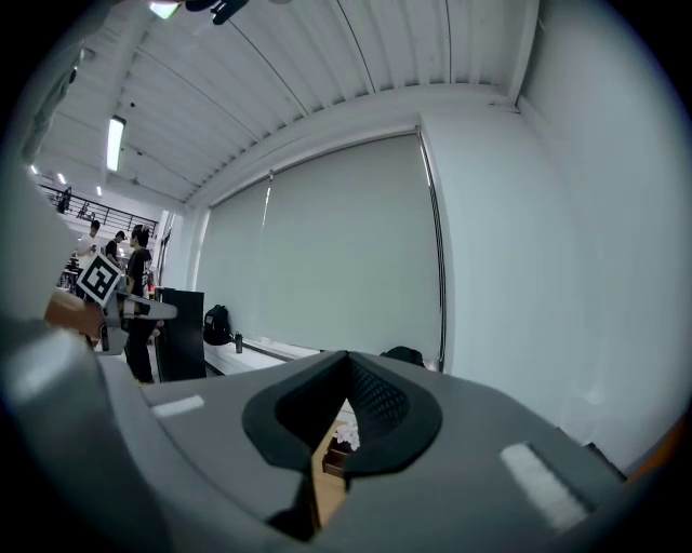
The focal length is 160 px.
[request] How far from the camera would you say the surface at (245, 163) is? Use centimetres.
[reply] 170.5 centimetres
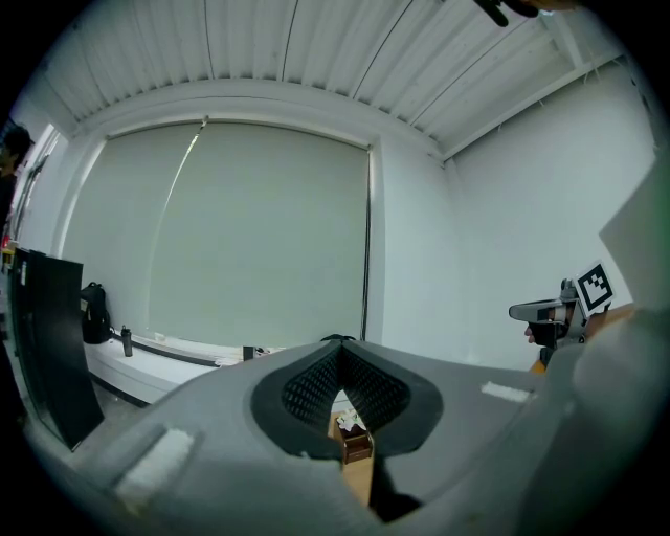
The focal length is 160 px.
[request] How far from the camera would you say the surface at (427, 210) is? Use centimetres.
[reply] 134.3 centimetres
